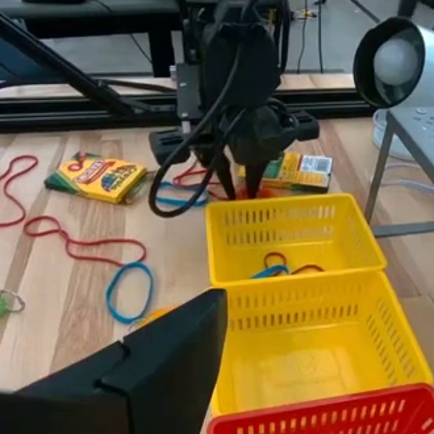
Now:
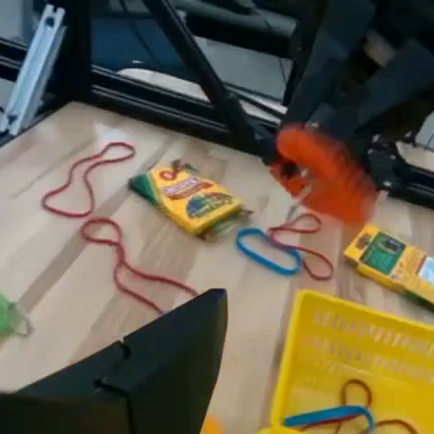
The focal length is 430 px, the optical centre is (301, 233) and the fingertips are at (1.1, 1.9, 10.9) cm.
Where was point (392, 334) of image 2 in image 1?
[286, 212]
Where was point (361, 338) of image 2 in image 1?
[264, 223]
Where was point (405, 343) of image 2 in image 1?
[298, 214]
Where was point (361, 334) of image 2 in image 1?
[263, 220]
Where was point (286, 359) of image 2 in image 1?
[209, 247]
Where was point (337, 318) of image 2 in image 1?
[241, 215]
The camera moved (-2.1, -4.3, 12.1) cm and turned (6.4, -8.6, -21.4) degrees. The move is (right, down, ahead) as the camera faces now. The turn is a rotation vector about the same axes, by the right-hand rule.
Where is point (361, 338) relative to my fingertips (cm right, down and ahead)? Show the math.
Same point in image 1: (264, 223)
Lens distortion: small
Without the rotation = (264, 223) rotated by (-6.4, 8.6, 21.4) degrees = (325, 269)
Disparity in y = 269 − 338 = -69 px
Pixels from centre = 269 − 233 = 36 px
Depth = (focal length × move down − pixels from centre × move ahead) / disparity = (430 × (-4.3) − 36 × 12.1) / (-69) = (-1849 − 435.6) / (-69) = -2284.6 / (-69) = 33.1 cm
Right of the camera = (x − centre x) × depth / focal length = (361 − 301) × 33.1 / 430 = 4.6 cm
Down from the camera = (y − centre y) × depth / focal length = (338 − 233) × 33.1 / 430 = 8.1 cm
From the fingertips = (right, down, depth) − fingertips = (4.6, 8.1, 33.1) − (1.1, 1.9, 10.9) = (3.5, 6.2, 22.2) cm
Is that point where the fingertips would close? no
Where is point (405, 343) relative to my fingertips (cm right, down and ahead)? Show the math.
Same point in image 1: (298, 214)
Lens distortion: small
Without the rotation = (298, 214) rotated by (-6.4, 8.6, 21.4) degrees = (360, 273)
Disparity in y = 273 − 343 = -70 px
Pixels from centre = 273 − 233 = 40 px
Depth = (focal length × move down − pixels from centre × move ahead) / disparity = (430 × (-4.3) − 40 × 12.1) / (-70) = (-1849 − 484) / (-70) = -2333 / (-70) = 33.3 cm
Right of the camera = (x − centre x) × depth / focal length = (405 − 301) × 33.3 / 430 = 8.1 cm
Down from the camera = (y − centre y) × depth / focal length = (343 − 233) × 33.3 / 430 = 8.5 cm
From the fingertips = (right, down, depth) − fingertips = (8.1, 8.5, 33.3) − (1.1, 1.9, 10.9) = (7.0, 6.6, 22.4) cm
Is that point where the fingertips would close? no
